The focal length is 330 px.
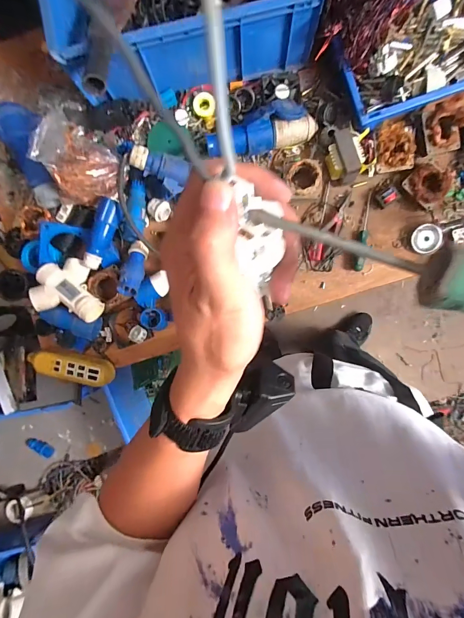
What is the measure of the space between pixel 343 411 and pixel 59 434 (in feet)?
5.00

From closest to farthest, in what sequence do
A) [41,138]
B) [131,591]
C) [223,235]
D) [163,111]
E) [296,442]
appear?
1. [223,235]
2. [131,591]
3. [296,442]
4. [41,138]
5. [163,111]

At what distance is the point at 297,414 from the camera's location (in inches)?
14.77

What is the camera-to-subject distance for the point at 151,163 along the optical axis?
64.0 cm

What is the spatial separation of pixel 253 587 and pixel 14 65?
1.03 m

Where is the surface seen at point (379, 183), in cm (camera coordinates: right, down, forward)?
(32.7, -28.1, 72.4)

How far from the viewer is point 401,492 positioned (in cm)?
25.7

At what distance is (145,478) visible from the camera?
0.829ft

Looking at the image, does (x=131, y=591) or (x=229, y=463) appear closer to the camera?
(x=131, y=591)

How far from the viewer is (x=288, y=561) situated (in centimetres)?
20.9

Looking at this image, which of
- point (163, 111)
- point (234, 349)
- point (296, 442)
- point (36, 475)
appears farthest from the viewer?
point (36, 475)

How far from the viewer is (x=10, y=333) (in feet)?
3.39

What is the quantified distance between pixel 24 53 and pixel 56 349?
665 millimetres

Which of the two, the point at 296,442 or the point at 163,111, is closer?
the point at 296,442

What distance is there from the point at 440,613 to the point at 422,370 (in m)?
1.37

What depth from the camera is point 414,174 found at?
2.240 ft

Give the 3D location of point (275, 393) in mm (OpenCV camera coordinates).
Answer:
(31, 61, 234)

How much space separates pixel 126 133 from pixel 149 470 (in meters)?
0.71

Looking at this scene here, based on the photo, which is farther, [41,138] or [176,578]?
[41,138]

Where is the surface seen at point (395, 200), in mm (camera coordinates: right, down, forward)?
(356, -235, 707)

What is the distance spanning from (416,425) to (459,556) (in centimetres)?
16.6

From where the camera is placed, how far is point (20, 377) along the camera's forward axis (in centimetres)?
107.3

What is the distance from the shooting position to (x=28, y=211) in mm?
710
